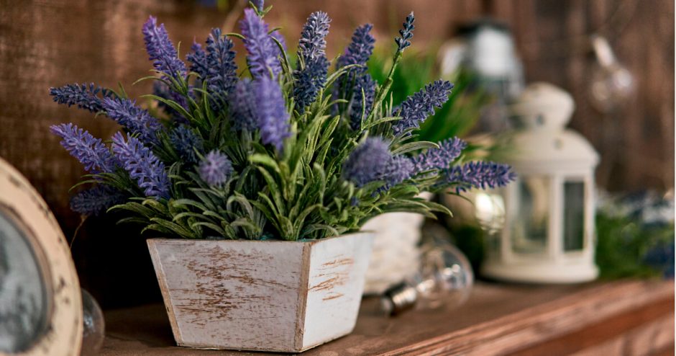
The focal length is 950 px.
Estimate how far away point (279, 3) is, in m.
1.037
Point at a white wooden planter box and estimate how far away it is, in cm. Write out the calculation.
Position in the image: (262, 291)
Opposite edges: (162, 293), (363, 287)
Apparent size = √((363 - 162)² + (293 - 287)²) = 201 px
True size ≈ 15.4 cm
Depth = focal length × true size / apparent size = 950 × 15.4 / 201 = 72.8 cm
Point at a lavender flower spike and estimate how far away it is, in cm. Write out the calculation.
Position in the image: (311, 60)
Opposite edges: (303, 112), (319, 11)
Apparent size = √((319 - 303)² + (112 - 11)²) = 102 px
True size ≈ 7.6 cm
Depth = focal length × true size / apparent size = 950 × 7.6 / 102 = 70.8 cm
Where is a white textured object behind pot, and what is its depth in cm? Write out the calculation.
Position in the image: (393, 249)
Opposite edges: (379, 293), (405, 212)
Apparent size = √((405 - 379)² + (293 - 212)²) = 85 px
True size ≈ 8.5 cm
Depth = focal length × true size / apparent size = 950 × 8.5 / 85 = 95.0 cm
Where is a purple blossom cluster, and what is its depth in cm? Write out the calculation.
Position in the image: (357, 76)
Opposite edges: (354, 129), (360, 26)
Apparent size = √((360 - 354)² + (129 - 26)²) = 103 px
True size ≈ 8.2 cm
Depth = focal length × true size / apparent size = 950 × 8.2 / 103 = 75.6 cm
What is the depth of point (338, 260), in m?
0.742
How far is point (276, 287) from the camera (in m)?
0.717
